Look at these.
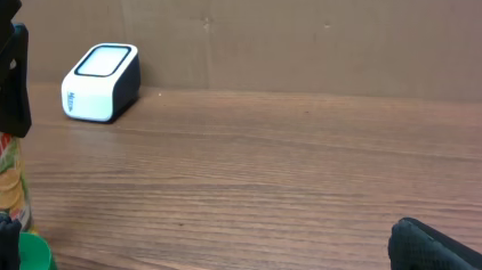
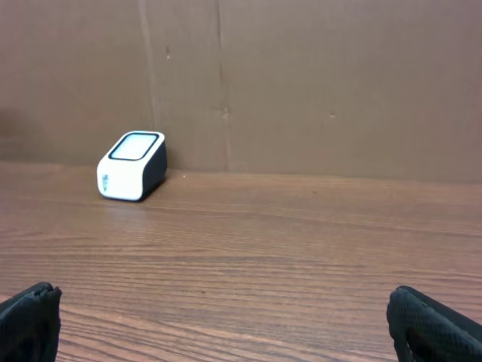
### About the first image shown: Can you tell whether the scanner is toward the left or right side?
left

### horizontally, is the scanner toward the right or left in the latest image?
left

